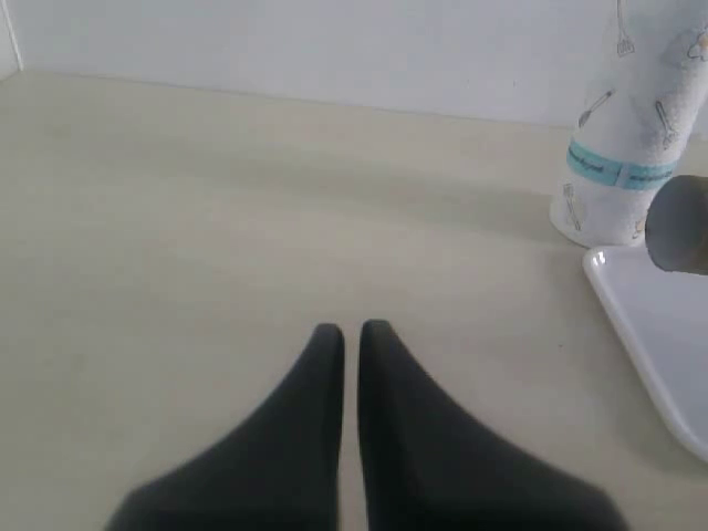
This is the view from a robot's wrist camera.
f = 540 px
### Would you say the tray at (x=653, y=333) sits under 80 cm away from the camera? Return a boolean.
True

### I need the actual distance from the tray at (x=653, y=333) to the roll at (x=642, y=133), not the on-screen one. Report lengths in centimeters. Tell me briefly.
About 14.2 cm, straight-line.

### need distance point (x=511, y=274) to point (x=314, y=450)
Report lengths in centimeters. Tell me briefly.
Close to 35.4 cm.

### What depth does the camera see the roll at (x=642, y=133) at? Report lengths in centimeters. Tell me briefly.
Roughly 39.1 cm from the viewpoint.

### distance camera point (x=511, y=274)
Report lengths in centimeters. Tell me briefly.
Roughly 39.9 cm from the viewpoint.

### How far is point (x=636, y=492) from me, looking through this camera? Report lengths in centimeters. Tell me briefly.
Close to 26.6 cm.

